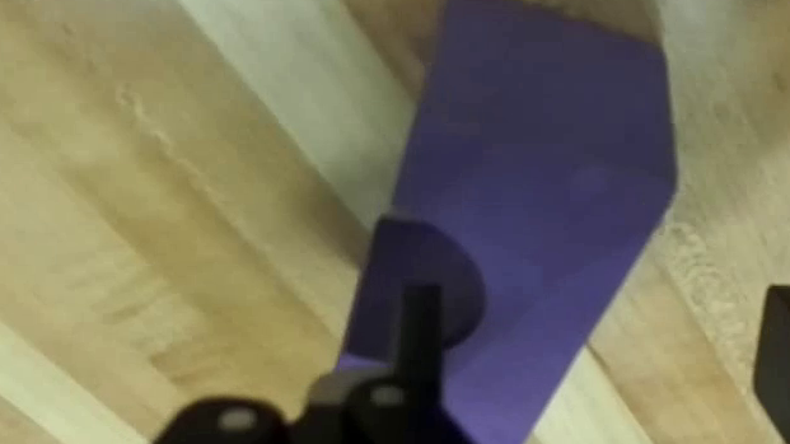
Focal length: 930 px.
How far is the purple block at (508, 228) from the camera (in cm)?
13.8
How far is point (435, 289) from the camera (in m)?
0.150
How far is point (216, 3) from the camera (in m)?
0.165
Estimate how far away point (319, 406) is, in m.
0.126
